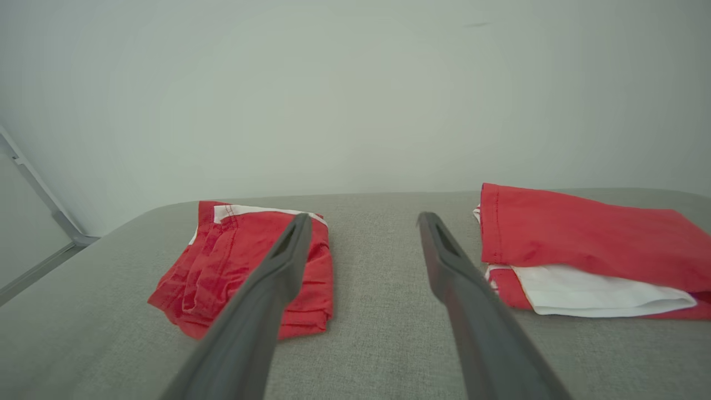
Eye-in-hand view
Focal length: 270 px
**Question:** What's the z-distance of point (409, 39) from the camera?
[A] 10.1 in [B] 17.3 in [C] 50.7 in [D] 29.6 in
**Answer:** [B]

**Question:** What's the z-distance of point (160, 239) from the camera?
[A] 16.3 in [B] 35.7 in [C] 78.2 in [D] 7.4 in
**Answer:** [A]

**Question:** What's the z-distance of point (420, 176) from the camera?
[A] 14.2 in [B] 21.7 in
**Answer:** [B]

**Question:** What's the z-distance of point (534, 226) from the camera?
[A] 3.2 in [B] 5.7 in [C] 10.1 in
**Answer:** [C]

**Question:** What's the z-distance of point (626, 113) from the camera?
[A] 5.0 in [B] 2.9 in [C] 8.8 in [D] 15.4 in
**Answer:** [D]

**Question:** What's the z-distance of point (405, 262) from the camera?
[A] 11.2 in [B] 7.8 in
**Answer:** [A]

